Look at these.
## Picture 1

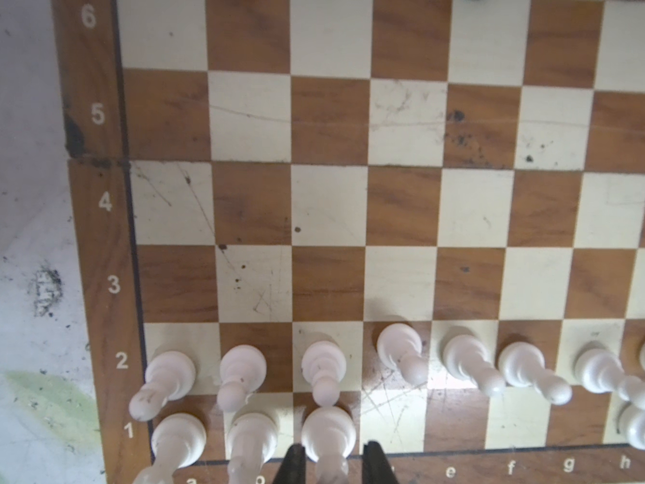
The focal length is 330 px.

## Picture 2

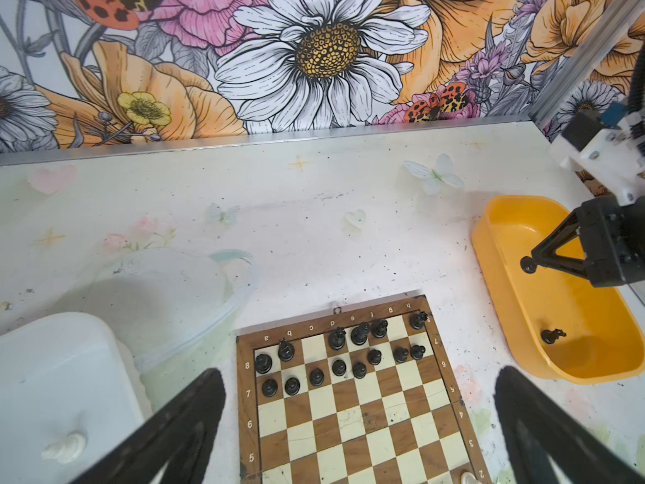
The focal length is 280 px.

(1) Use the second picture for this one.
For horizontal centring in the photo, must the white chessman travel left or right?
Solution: right
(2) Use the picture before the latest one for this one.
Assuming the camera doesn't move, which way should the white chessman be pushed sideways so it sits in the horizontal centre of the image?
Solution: right
